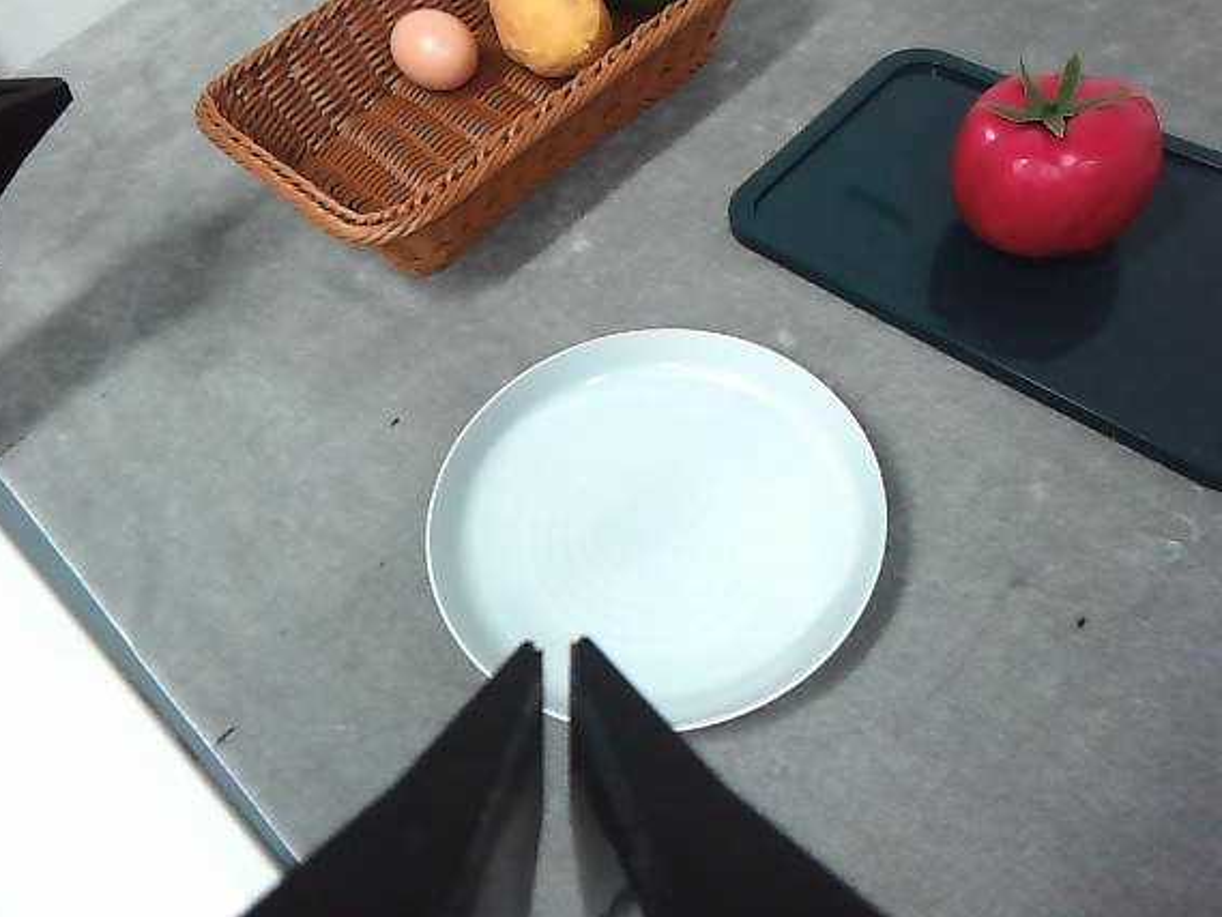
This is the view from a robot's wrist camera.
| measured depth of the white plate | 410 millimetres |
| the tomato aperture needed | 79 millimetres |
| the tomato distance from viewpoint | 391 millimetres |
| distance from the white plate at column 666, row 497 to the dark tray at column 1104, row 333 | 196 millimetres |
